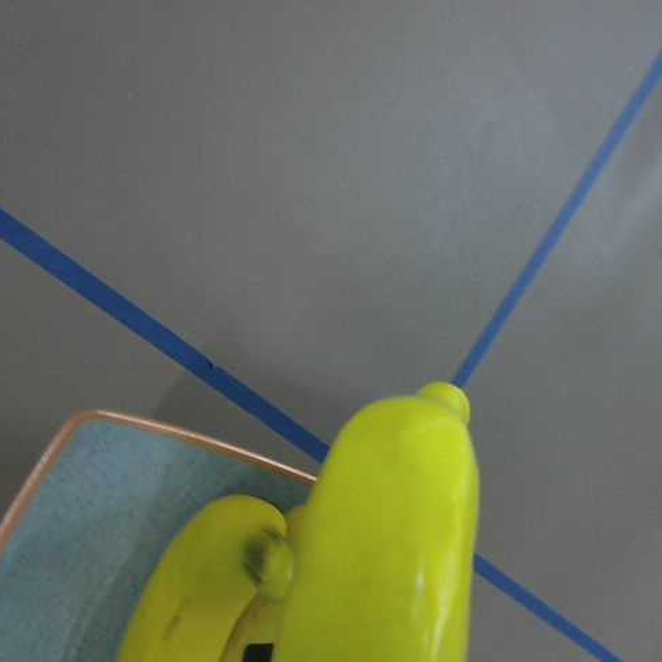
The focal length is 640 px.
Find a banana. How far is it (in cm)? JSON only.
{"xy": [379, 589], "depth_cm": 13.5}
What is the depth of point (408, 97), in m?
0.337
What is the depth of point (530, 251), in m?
0.393
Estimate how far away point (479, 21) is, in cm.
34.9
